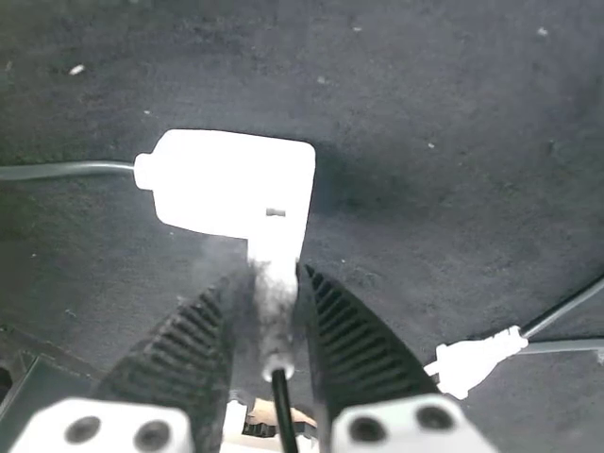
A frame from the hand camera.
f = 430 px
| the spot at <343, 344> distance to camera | 9.9 centimetres. |
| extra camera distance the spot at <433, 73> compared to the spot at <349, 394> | 3.4 centimetres. |
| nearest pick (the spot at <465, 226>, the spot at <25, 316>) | The spot at <465, 226>. |
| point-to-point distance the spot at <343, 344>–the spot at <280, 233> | 4.0 centimetres. |
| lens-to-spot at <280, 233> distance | 12.6 centimetres. |
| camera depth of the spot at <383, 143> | 13.4 centimetres. |
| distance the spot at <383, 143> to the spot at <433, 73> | 2.5 centimetres. |
